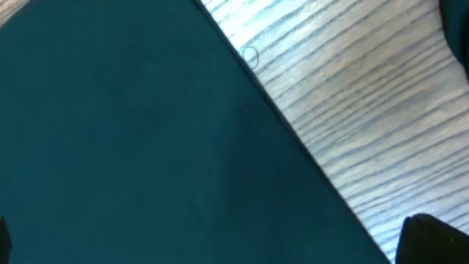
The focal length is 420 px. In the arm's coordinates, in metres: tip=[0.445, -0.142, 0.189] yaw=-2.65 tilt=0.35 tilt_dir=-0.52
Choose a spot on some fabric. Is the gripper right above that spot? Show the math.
Fabric: pixel (101, 130)
Where the gripper would land: (258, 96)
Offset right in the picture ≈ -0.114 m
Offset up in the picture ≈ -0.030 m
Picture right, in the arm's axes = (cos(yaw), sin(yaw)) = (cos(-2.65), sin(-2.65)) = (-0.882, -0.472)
Picture up, in the arm's axes = (-sin(yaw), cos(yaw)) = (0.472, -0.882)
Move = offset right × picture right + offset up × picture up = -0.114 × (-0.882, -0.472) + (-0.030) × (0.472, -0.882) = (0.086, 0.080) m
Target = tip + move = (0.445, -0.142) + (0.086, 0.080) = (0.531, -0.062) m
Distance to move = √(0.086² + 0.080²) = 0.117 m
Lined up (within 0.02 m)? 0.117 ≥ 0.02, so no
